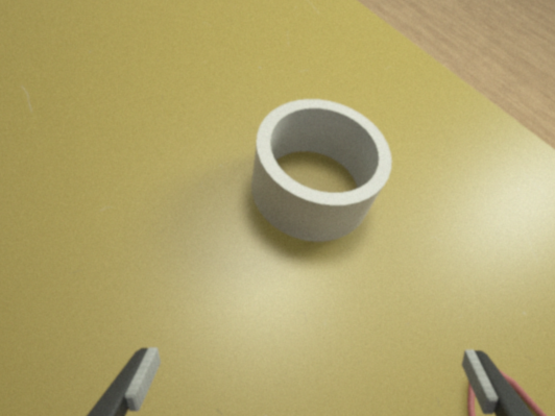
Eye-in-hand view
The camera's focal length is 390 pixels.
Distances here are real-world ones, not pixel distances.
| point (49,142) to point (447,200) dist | 309mm |
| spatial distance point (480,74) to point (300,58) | 1830mm |
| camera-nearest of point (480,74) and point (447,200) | point (447,200) |
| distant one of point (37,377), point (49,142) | point (49,142) |
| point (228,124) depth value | 331mm |
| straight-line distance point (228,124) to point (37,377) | 213mm |
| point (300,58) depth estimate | 392mm |
